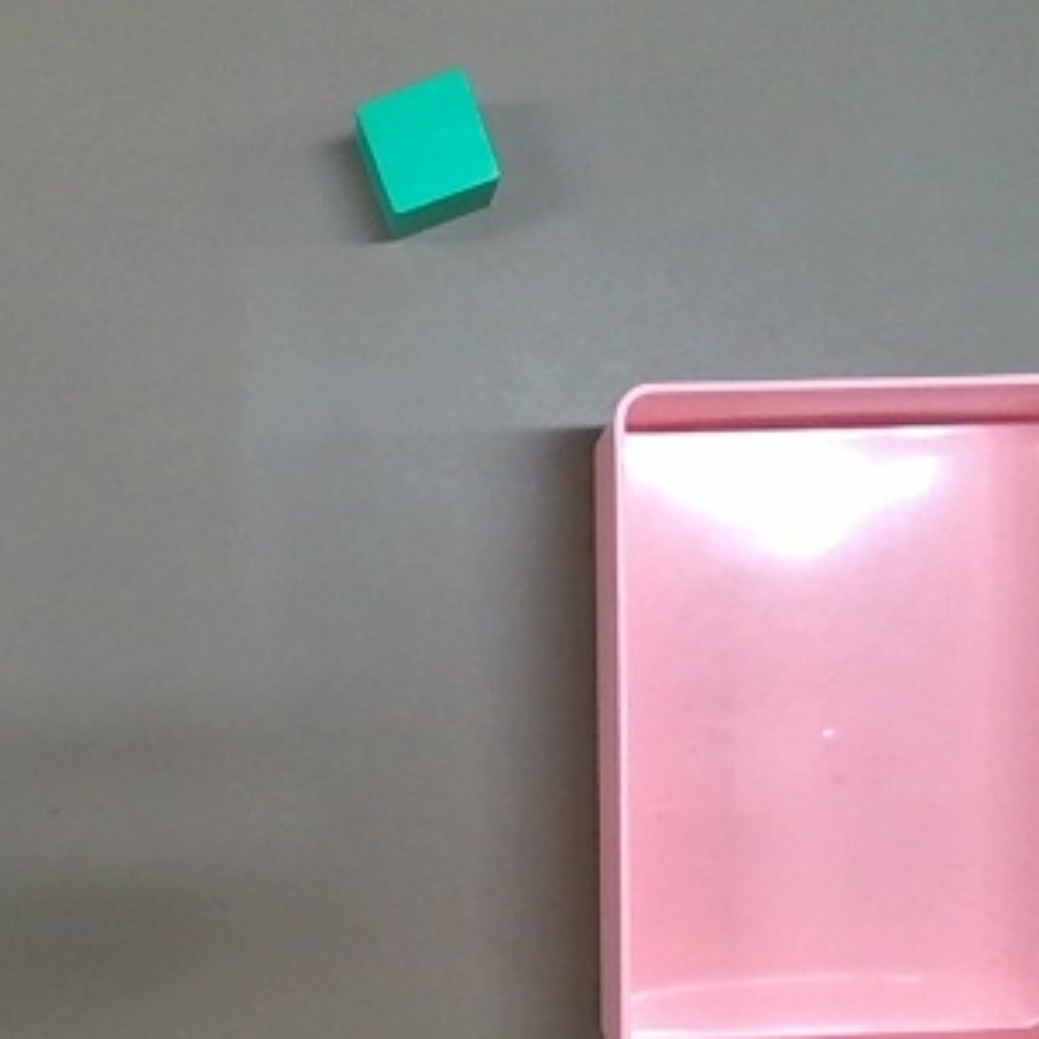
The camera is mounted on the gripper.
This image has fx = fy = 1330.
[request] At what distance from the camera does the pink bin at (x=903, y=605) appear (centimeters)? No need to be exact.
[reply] 63 centimeters.
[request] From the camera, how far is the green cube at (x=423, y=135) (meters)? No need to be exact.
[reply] 0.57 meters.
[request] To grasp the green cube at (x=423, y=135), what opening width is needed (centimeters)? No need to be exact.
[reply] 5 centimeters.
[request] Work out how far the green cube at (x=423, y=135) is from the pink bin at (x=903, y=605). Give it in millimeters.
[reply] 311 millimeters.
